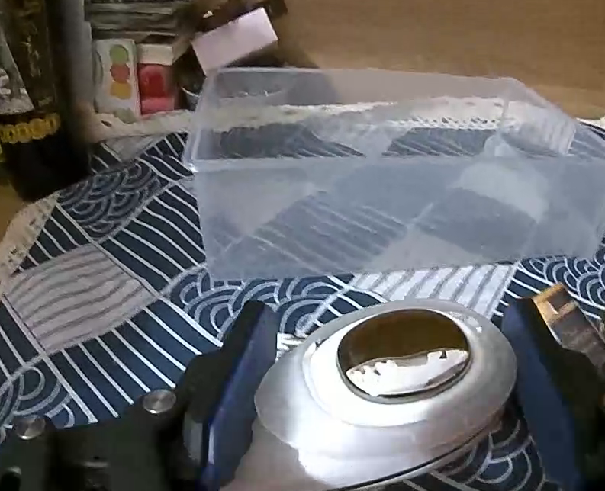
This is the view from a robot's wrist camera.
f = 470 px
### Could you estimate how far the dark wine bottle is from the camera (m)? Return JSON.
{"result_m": 0.246}

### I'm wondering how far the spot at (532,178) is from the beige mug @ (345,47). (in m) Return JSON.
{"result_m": null}

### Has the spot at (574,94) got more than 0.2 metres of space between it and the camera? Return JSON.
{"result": true}

